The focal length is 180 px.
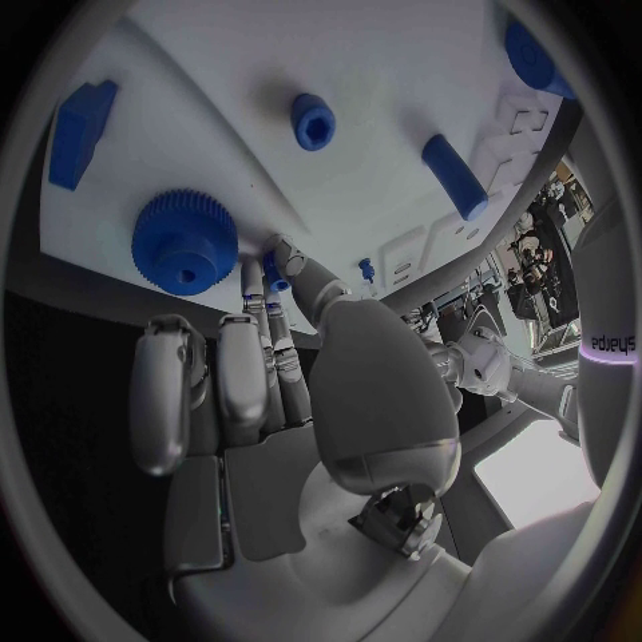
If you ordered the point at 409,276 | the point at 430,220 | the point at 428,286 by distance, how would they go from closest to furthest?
the point at 430,220 < the point at 409,276 < the point at 428,286

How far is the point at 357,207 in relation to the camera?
0.358ft

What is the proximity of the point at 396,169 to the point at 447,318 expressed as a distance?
160.8 cm

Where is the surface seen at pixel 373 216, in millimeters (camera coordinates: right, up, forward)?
(43, 62, 121)

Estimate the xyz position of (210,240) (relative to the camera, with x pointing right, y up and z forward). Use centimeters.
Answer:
(-5.3, 3.3, 7.9)

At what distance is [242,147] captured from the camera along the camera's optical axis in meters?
0.058

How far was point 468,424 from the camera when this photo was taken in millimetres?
2180

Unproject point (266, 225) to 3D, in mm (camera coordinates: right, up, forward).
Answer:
(-30, 47, 102)

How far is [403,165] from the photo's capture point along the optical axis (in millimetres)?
82

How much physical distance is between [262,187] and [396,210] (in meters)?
0.100

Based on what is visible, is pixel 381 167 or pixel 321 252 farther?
pixel 321 252

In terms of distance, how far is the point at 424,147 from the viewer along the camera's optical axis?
0.067 m

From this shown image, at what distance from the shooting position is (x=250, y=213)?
0.294 feet

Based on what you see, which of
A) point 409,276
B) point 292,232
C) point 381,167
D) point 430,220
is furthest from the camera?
point 409,276

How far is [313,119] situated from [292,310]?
0.189 meters

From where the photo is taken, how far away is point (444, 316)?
131.0 cm

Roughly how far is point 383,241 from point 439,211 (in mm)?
65

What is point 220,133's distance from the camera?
4.9 centimetres

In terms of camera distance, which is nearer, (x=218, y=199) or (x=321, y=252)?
(x=218, y=199)

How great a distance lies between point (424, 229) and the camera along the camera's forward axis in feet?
0.519

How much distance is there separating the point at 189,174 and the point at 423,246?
8.68 inches
